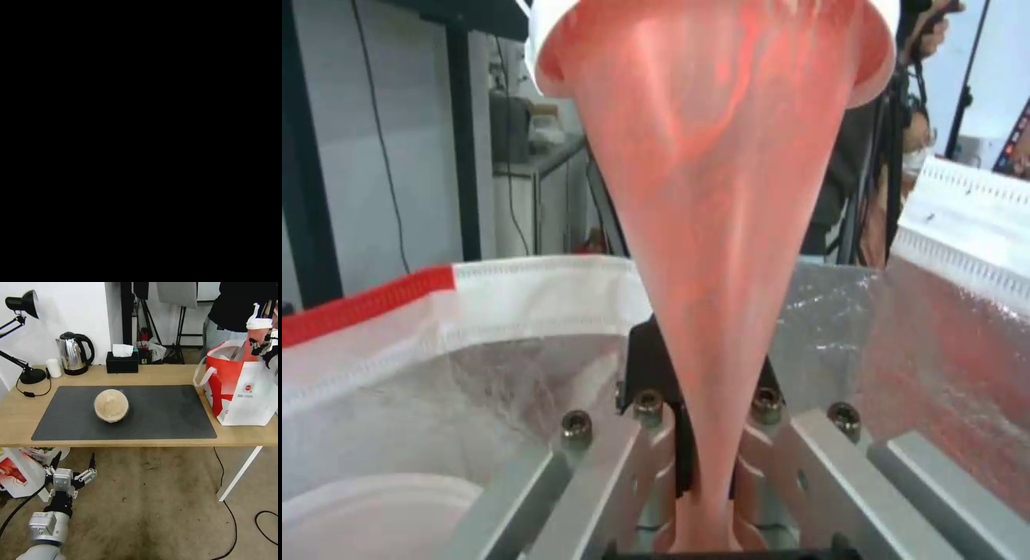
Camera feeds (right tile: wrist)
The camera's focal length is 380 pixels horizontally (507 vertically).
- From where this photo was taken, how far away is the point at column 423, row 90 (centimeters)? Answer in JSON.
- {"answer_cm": 99.6}
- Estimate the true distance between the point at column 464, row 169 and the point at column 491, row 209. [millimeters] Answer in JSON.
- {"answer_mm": 361}
